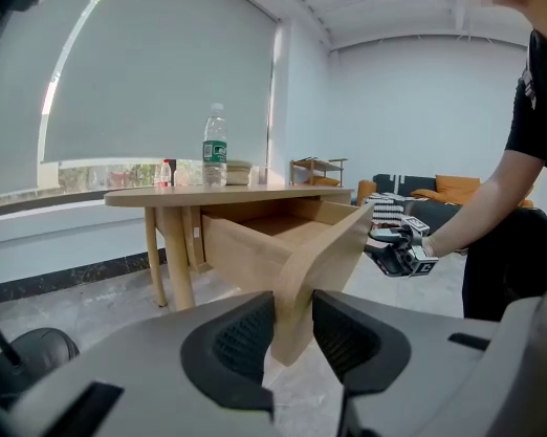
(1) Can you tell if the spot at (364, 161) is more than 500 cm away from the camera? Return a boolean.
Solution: False
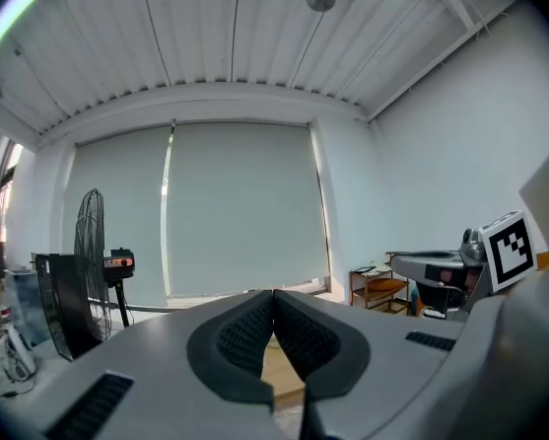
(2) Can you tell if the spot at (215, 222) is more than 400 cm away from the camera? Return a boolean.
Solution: False
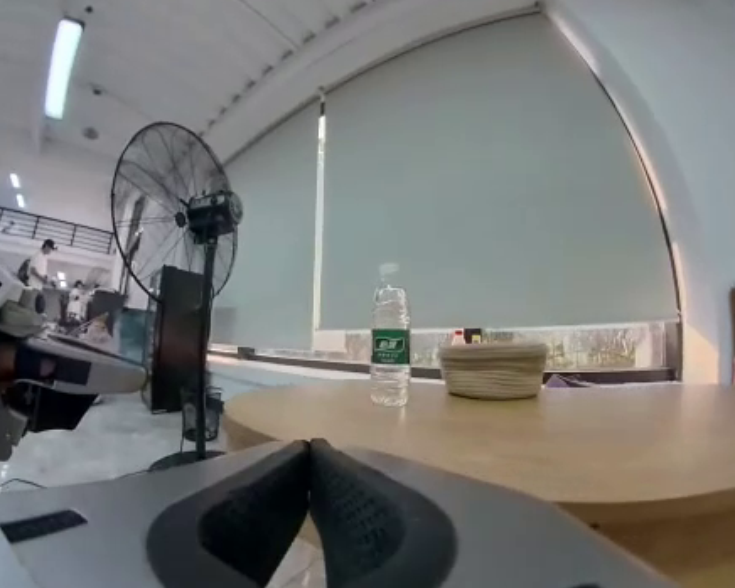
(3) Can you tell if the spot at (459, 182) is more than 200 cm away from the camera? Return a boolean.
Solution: False
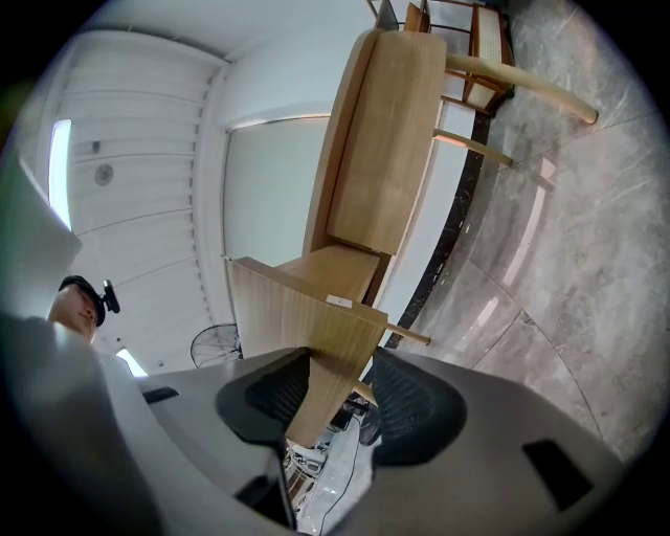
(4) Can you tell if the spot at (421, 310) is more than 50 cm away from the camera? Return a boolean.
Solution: True
